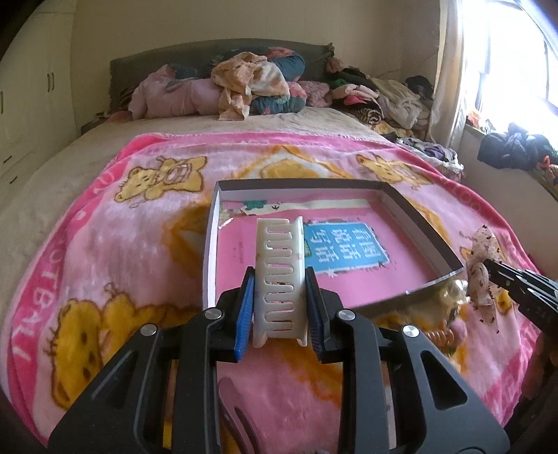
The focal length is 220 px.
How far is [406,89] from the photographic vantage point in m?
1.40

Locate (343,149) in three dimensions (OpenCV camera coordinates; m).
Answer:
(0.199, -0.221, 0.608)

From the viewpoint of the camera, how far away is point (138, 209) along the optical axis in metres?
0.30

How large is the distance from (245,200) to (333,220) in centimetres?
14.0

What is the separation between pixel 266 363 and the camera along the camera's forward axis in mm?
152

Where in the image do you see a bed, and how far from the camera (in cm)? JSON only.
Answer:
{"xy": [244, 126], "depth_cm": 81.0}

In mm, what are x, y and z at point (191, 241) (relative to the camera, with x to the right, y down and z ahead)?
(-110, 24, 257)

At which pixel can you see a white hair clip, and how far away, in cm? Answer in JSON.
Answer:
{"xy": [279, 279], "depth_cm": 10.6}

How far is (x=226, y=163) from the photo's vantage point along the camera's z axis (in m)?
0.45

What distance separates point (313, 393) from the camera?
5.18 inches

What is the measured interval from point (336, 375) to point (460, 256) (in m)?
0.28

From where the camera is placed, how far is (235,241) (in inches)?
10.50

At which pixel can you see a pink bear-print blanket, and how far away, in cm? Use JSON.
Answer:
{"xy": [122, 217], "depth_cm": 28.4}

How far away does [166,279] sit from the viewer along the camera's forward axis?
0.685ft

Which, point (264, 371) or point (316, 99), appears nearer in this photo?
point (264, 371)

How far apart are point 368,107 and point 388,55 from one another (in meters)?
1.13

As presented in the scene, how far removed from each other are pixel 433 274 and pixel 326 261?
16.0cm

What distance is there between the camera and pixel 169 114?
3.361 feet

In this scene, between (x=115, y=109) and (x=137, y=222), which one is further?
(x=115, y=109)

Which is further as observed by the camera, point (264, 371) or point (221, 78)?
point (221, 78)

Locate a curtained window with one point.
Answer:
(506,52)

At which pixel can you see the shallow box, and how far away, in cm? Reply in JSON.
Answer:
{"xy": [419, 227], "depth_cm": 28.4}
